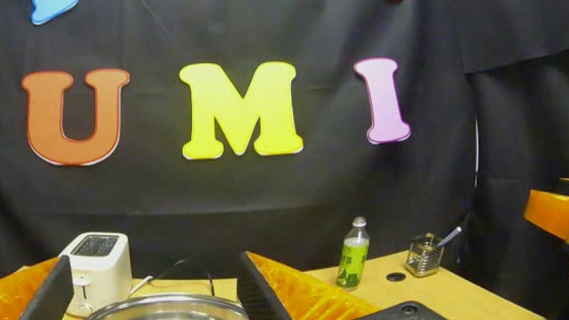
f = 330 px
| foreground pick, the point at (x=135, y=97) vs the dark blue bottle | Not visible |
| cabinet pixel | No cabinet visible |
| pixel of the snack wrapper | No snack wrapper visible |
| white toaster position in the image | (x=96, y=269) |
